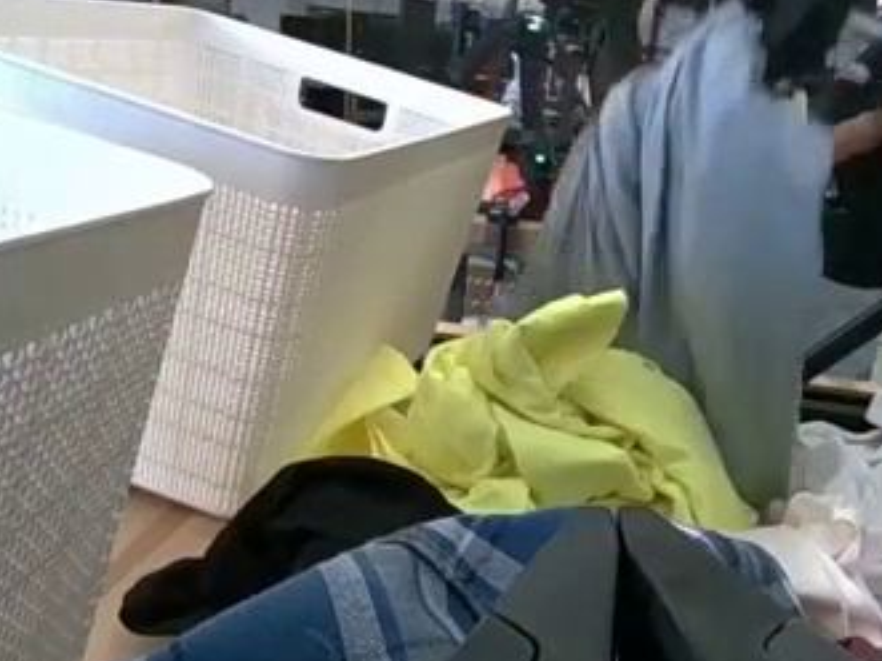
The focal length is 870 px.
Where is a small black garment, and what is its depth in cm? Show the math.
Pixel: (331, 502)
Edge pixels: (123, 597), (414, 472)
Size in the image = √((414 - 123)² + (597 - 472)²) = 317 px
True size ≈ 14.1 cm
Depth = focal length × true size / size in the image = 870 × 14.1 / 317 = 38.7 cm
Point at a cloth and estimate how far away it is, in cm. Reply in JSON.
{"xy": [539, 419], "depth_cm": 47.5}
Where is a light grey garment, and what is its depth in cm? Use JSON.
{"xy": [699, 169], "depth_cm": 47.3}
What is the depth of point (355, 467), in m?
0.391
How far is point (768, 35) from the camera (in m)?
0.483
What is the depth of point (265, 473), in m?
0.483
